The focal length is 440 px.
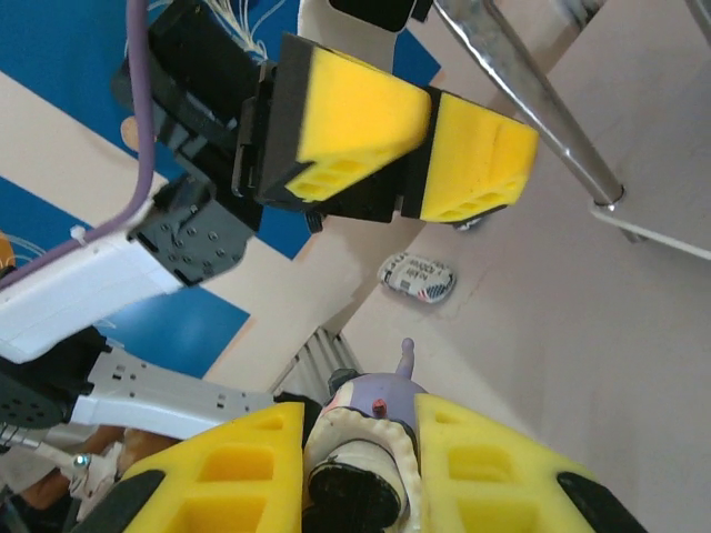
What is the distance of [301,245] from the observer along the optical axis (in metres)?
0.76

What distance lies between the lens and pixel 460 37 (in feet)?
1.02

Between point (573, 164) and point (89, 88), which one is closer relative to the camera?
point (573, 164)

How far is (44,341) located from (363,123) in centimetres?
34.8

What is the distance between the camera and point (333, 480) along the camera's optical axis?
0.239 feet

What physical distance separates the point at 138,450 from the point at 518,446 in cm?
81.1

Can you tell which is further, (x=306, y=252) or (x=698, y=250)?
(x=306, y=252)

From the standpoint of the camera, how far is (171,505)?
0.185 ft

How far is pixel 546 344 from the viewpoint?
456 mm

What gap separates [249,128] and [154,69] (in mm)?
82

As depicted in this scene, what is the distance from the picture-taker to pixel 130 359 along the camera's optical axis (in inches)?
17.25

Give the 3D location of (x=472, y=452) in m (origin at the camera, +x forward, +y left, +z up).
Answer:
(0.071, -0.020, -0.030)

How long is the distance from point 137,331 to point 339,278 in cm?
35.6

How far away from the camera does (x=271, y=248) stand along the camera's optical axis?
2.453ft

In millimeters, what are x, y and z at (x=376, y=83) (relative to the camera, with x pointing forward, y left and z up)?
(129, -7, 54)

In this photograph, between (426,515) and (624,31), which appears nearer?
(426,515)

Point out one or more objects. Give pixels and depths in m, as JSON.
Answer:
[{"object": "little white-faced toy", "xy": [358, 445], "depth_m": 0.077}]

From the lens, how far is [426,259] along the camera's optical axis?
65.5cm
